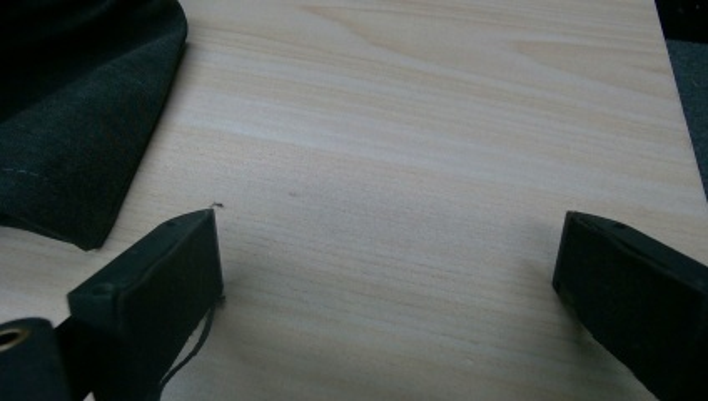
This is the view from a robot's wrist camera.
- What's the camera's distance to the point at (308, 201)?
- 12.6 centimetres
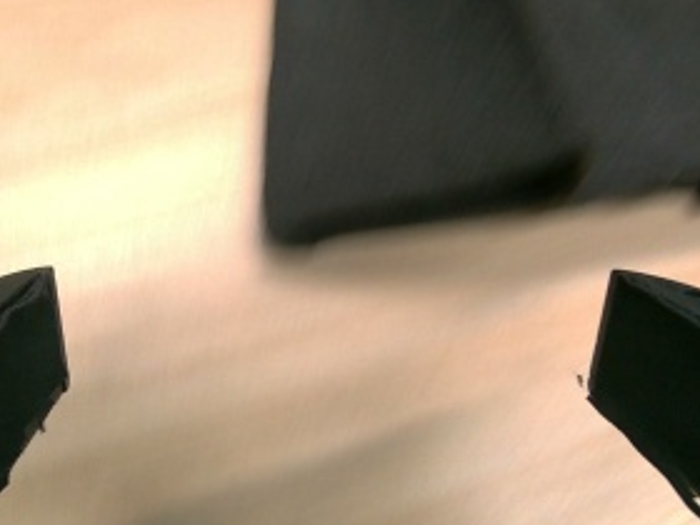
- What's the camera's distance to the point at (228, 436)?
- 11.8 centimetres
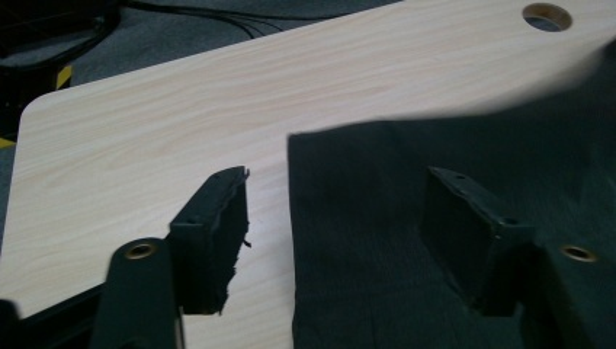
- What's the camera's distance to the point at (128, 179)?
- 26.6 centimetres
